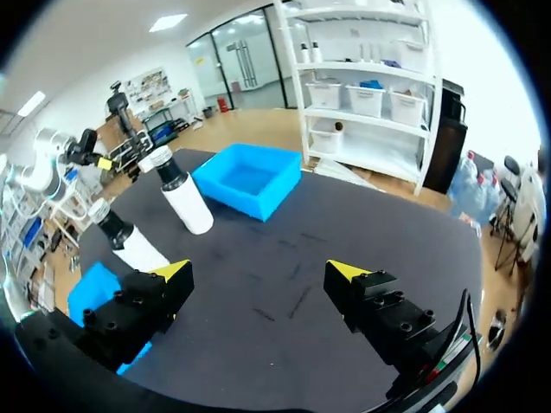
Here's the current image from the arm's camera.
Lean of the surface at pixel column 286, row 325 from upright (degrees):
90
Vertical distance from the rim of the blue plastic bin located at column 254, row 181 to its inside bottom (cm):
6.9
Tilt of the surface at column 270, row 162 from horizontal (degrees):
83
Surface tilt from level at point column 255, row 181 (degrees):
2
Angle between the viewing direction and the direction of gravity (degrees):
45
